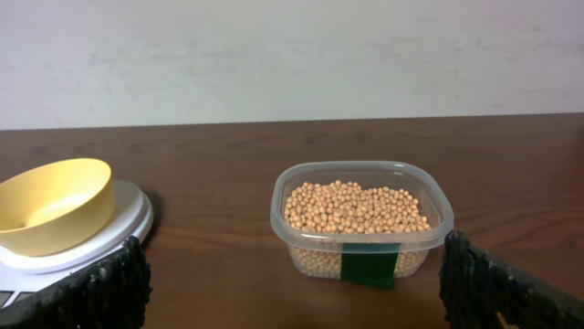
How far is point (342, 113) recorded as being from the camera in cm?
60.1

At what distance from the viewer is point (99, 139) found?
0.609m

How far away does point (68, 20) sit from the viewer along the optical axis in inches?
21.15

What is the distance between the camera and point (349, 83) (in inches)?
22.40

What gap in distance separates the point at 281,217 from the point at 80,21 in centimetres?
55.6

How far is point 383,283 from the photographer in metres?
0.267

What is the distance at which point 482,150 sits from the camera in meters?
0.463

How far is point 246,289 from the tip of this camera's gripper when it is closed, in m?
0.208

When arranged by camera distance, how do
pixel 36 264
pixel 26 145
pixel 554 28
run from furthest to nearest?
pixel 26 145 → pixel 554 28 → pixel 36 264

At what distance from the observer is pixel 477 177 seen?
15.87 inches

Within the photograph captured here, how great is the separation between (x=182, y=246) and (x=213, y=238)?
36mm

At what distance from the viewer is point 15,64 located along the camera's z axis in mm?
584

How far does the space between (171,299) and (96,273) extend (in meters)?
0.232

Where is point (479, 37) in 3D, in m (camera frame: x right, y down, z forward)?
(0.332, -0.218, 0.511)

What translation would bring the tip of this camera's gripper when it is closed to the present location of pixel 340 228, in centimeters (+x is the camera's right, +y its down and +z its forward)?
(4.6, 2.3, 16.7)

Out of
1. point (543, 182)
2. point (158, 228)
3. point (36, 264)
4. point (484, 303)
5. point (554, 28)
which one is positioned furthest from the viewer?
point (554, 28)

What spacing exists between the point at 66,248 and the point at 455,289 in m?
0.325

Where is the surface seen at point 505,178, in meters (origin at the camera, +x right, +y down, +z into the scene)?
(0.295, 0.021, 0.399)

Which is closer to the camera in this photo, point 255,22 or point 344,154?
point 344,154

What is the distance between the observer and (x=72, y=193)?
0.341m

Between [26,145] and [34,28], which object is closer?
[34,28]

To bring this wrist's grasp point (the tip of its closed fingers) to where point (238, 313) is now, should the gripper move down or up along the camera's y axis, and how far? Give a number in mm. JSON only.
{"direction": "down", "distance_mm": 97}

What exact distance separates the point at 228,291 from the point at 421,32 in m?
0.511

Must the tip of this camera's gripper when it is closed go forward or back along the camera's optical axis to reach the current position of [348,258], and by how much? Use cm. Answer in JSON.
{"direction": "forward", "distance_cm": 15.7}

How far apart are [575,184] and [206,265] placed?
467mm

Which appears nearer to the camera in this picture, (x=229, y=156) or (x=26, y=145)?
(x=229, y=156)

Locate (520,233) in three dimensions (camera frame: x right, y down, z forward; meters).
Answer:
(0.248, 0.075, 0.314)
